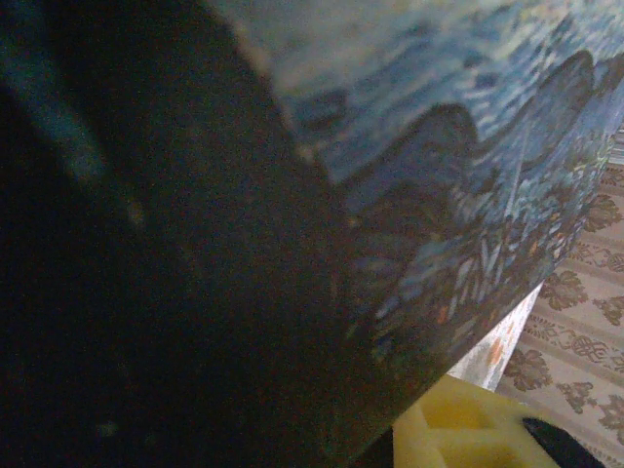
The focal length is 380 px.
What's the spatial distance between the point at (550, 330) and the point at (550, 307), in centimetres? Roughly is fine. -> 4 centimetres.
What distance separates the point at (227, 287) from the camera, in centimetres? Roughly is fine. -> 4 centimetres.
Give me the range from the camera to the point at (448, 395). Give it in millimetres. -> 71 millimetres.
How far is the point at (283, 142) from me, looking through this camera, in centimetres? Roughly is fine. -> 4 centimetres.
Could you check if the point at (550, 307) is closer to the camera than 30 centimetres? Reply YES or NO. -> NO.
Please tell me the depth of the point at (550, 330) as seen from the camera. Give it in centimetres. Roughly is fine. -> 60 centimetres.
